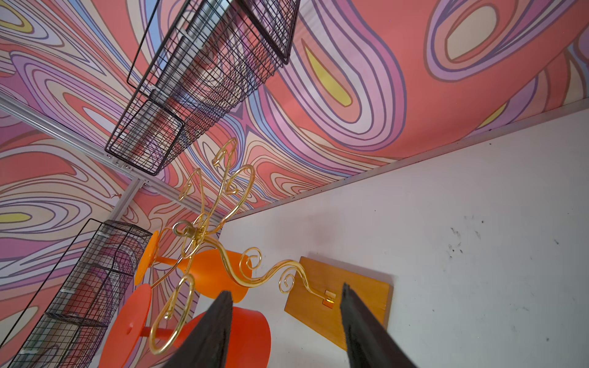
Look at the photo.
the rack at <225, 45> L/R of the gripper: left
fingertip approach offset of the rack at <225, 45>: 39.3 cm
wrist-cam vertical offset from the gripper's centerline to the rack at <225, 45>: up by 13.3 cm
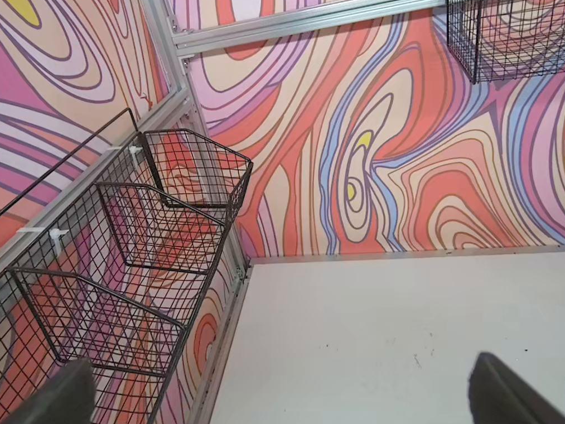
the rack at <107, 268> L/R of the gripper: left
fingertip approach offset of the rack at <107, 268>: 30.2 cm
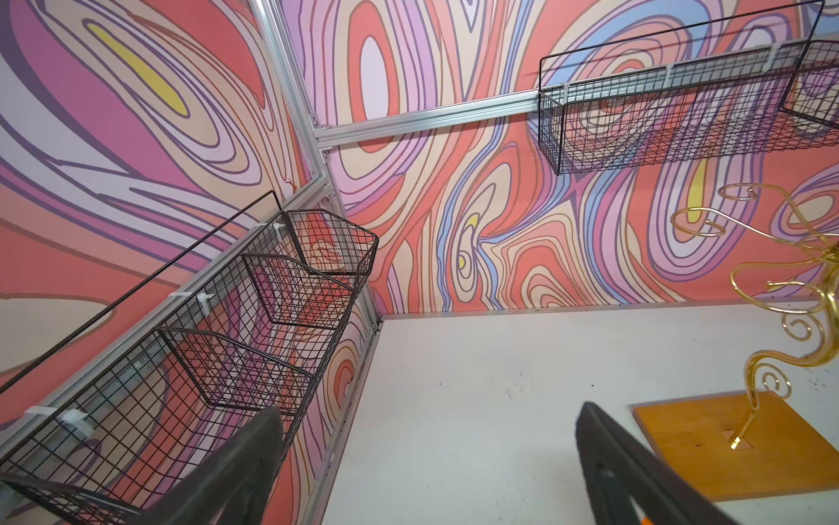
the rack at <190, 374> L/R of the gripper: left
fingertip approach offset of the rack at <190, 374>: 16.7 cm
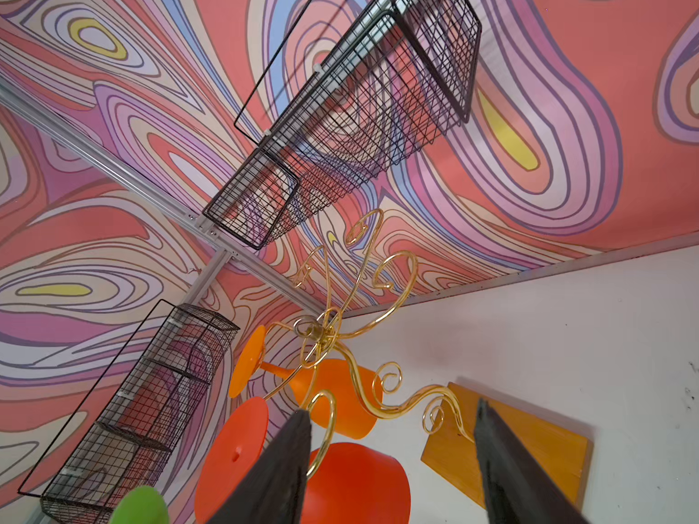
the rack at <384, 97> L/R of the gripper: left
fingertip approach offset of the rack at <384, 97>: 41.9 cm
